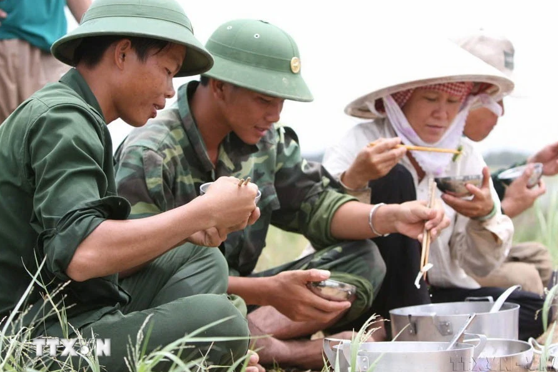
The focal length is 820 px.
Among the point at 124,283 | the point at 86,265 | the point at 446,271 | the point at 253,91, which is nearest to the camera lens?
the point at 86,265

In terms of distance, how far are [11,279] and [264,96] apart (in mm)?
1442

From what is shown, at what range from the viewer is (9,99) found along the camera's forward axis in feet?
12.7

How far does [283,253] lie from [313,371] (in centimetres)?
282

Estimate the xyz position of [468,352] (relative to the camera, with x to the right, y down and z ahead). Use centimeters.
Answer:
(56, 49, 240)

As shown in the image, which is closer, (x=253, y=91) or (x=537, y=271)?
(x=253, y=91)

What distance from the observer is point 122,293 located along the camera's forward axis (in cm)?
265

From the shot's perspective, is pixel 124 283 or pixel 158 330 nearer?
pixel 158 330

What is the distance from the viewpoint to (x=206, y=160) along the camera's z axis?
3.54 m

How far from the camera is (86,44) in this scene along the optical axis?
2.69 meters

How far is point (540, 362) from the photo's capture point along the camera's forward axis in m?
2.57

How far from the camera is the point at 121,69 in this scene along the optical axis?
8.65 ft

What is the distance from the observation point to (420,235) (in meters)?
3.68

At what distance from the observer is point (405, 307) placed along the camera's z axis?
3.70m

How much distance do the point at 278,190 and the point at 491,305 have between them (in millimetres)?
1133

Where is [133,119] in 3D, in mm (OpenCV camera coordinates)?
(-487, -221, 2739)

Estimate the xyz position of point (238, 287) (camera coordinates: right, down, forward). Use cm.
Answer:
(-18, 45, 362)

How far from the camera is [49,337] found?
7.93 ft

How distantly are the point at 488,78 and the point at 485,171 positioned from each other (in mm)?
624

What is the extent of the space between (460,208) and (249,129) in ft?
3.77

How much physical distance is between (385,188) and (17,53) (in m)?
1.88

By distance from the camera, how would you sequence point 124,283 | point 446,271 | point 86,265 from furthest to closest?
point 446,271, point 124,283, point 86,265

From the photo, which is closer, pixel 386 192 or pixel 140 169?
pixel 140 169
